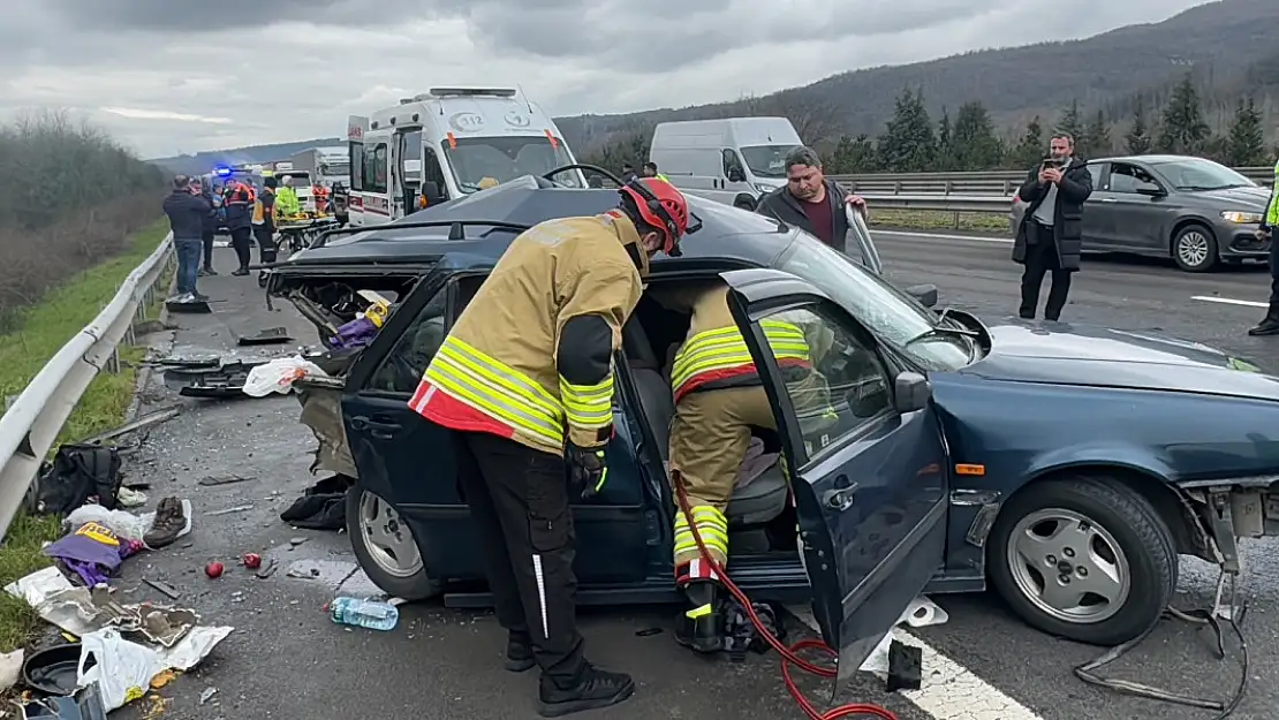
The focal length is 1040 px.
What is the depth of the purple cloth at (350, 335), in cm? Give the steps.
Endpoints: (329, 345), (377, 330)
Actual size: about 29.0 cm
Apparent size = sqrt((377 - 329)^2 + (345 - 330)^2) = 50 px
Depth = focal length * actual size / apparent size = 1040 * 29.0 / 50 = 603.2 cm
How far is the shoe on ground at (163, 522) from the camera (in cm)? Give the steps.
Endpoints: (177, 496), (154, 548)
Actual size: about 29.1 cm
Apparent size = sqrt((177 - 154)^2 + (548 - 496)^2) = 57 px
Depth = focal length * actual size / apparent size = 1040 * 29.1 / 57 = 530.9 cm
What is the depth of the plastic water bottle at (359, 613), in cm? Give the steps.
Endpoints: (328, 608), (399, 619)
Actual size: about 29.0 cm
Apparent size = sqrt((399 - 328)^2 + (619 - 608)^2) = 72 px
Depth = focal length * actual size / apparent size = 1040 * 29.0 / 72 = 418.9 cm
